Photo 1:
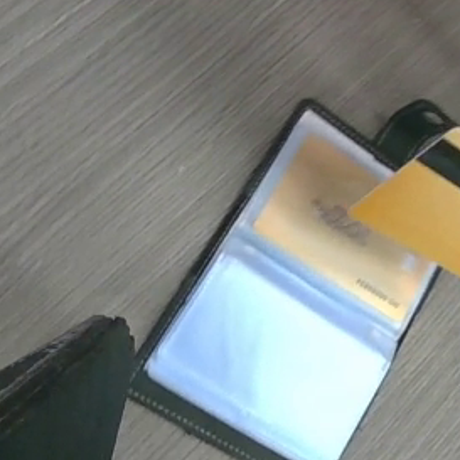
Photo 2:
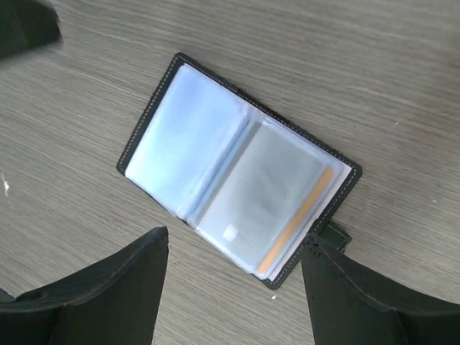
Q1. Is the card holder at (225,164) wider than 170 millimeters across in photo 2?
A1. No.

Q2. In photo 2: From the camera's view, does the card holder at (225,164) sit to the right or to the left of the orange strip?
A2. left

